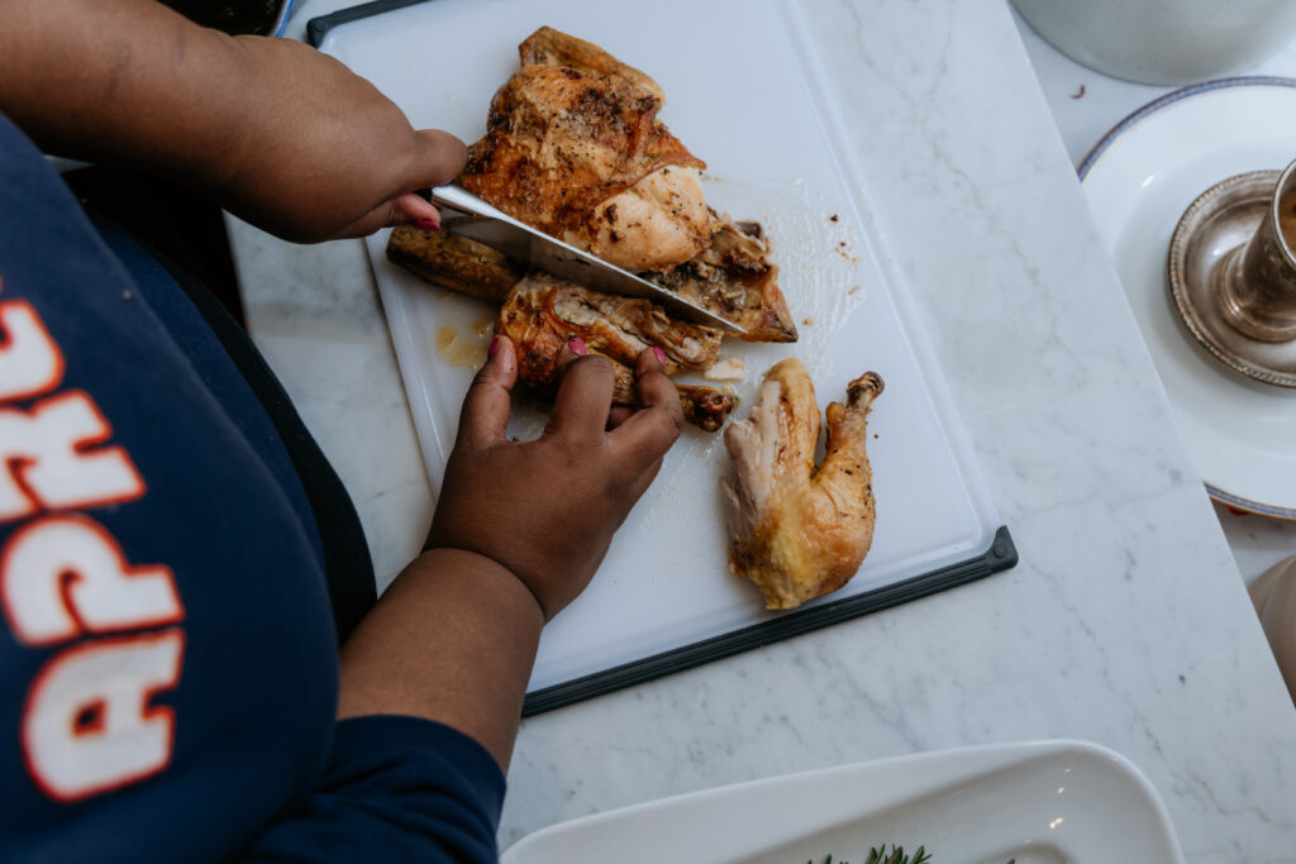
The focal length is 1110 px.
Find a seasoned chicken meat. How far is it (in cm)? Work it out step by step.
Location: (619, 182)
Edge pixels: (505, 82), (796, 338)
Size in the image = √((796 - 505)² + (338 - 82)²) = 388 px
True size ≈ 20.9 cm
Depth = focal length × true size / size in the image = 1110 × 20.9 / 388 = 59.8 cm
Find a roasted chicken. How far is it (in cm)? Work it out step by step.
Location: (567, 318)
Edge pixels: (390, 239), (735, 400)
Size in the image = √((735 - 390)² + (400 - 239)²) = 381 px
True size ≈ 21.1 cm
Depth = focal length × true size / size in the image = 1110 × 21.1 / 381 = 61.5 cm
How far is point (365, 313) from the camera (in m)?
0.66
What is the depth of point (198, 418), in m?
0.41
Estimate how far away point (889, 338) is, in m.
0.66
